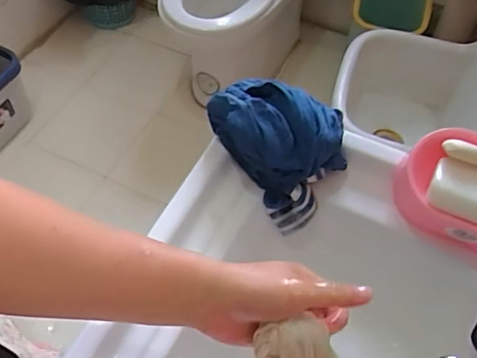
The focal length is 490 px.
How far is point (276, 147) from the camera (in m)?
0.518
